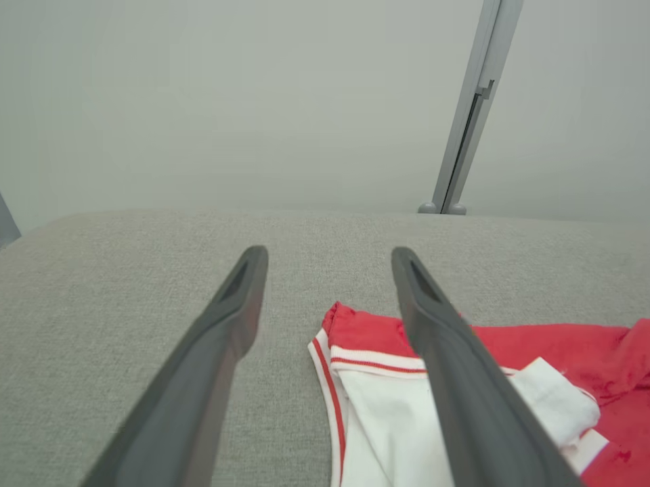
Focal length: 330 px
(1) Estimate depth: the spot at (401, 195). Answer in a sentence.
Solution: The spot at (401, 195) is at a depth of 73.7 centimeters.
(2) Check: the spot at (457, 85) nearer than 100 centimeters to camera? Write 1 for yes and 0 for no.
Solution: 1
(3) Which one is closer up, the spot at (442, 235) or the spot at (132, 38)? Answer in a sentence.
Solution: Weighing the spot at (442, 235) against the spot at (132, 38) for camera distance, the nearer is the spot at (442, 235).
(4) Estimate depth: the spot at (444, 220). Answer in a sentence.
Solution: Looking through the camera, the spot at (444, 220) is about 42.2 centimeters away.
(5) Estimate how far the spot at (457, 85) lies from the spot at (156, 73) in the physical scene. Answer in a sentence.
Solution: Between the spot at (156, 73) and the spot at (457, 85), the distance is 55.9 centimeters.
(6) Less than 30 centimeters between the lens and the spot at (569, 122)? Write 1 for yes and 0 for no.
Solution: 0
